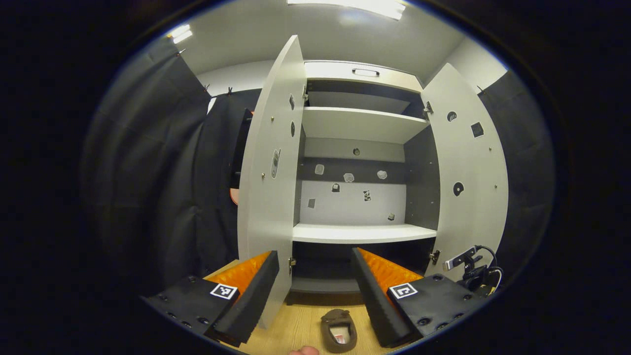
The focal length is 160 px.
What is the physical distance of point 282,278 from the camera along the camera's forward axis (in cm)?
29.8

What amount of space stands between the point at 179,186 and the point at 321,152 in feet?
2.609

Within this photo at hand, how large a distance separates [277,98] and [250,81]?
3.795 feet

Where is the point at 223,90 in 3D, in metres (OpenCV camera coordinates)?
(-0.750, -0.837, 0.936)

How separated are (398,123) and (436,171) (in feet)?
0.844

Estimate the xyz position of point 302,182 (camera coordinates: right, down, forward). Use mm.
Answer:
(-56, 12, 726)

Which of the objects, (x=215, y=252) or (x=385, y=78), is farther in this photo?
(x=215, y=252)

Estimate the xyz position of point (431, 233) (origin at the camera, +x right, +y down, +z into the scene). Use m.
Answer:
(0.376, 0.194, 0.376)

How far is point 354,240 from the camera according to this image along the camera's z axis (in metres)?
0.402

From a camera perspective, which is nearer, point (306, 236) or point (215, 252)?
point (306, 236)

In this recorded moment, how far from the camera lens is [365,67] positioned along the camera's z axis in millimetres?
494

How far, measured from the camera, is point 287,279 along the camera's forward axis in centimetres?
34.9

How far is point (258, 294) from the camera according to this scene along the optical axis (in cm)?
8.0

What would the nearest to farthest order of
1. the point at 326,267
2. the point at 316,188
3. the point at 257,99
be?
the point at 326,267 < the point at 316,188 < the point at 257,99

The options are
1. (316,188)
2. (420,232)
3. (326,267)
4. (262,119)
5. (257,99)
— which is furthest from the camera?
(257,99)

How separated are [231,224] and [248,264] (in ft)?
2.788

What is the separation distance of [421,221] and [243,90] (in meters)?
1.461

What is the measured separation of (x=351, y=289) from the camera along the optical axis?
36.6 cm

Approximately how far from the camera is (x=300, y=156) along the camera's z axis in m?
0.655

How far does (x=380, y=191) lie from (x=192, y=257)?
1.125 meters

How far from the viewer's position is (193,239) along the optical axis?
655mm

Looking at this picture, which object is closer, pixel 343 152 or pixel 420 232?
pixel 420 232

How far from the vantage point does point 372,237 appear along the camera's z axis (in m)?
0.410
